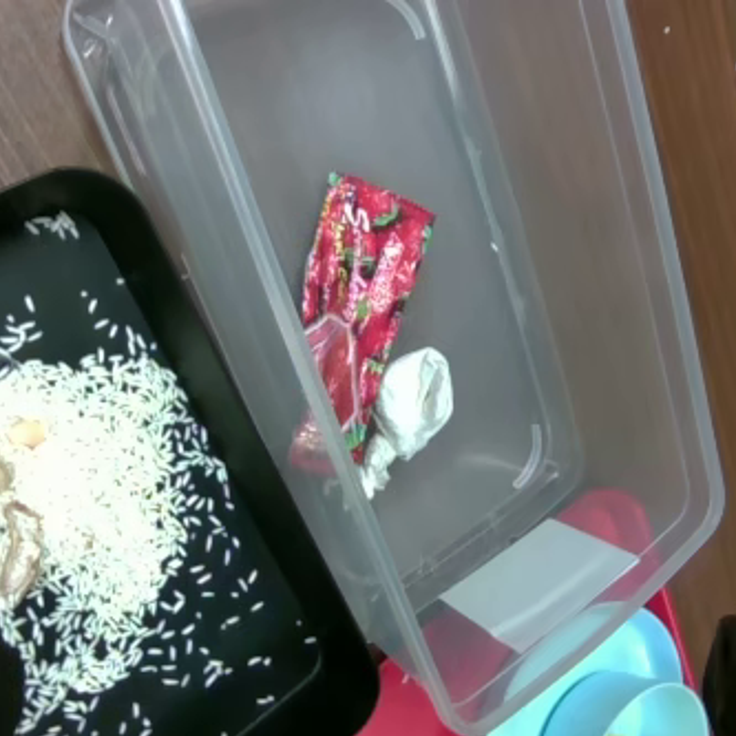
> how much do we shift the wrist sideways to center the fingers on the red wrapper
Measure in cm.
0.5 right
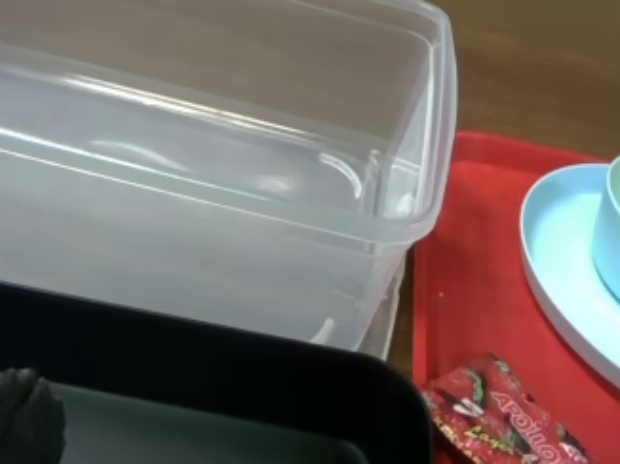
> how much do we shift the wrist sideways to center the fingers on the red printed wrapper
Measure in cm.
6.7 right
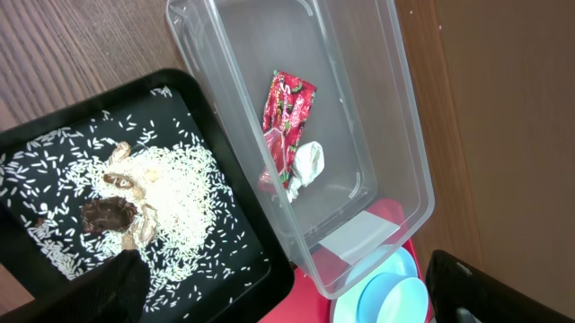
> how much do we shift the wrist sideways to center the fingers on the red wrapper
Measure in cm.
0.5 right
